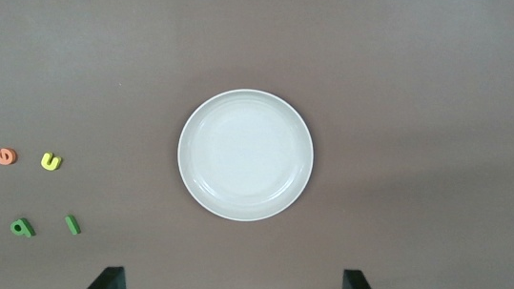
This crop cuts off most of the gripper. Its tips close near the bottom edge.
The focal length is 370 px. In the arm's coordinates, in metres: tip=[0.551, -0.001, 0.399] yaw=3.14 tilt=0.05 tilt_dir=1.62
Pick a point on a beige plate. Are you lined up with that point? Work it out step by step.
Beige plate: at (245, 155)
Spot straight below the gripper: (251, 139)
Gap right in the picture ≈ -0.009 m
Gap up in the picture ≈ -0.025 m
Picture right, in the arm's axes = (cos(yaw), sin(yaw)) = (cos(3.14), sin(3.14)) = (-1.000, 0.002)
Picture up, in the arm's axes = (-sin(yaw), cos(yaw)) = (-0.002, -1.000)
Move = gap right · picture right + gap up · picture up = -0.009 · (-1.000, 0.002) + (-0.025) · (-0.002, -1.000) = (0.009, 0.025) m
Goal = tip + move = (0.551, -0.001) + (0.009, 0.025) = (0.560, 0.024) m
Distance to move = √(0.009² + 0.025²) = 0.027 m
Lined up (within 0.02 m)? 0.027 ≥ 0.02, so no
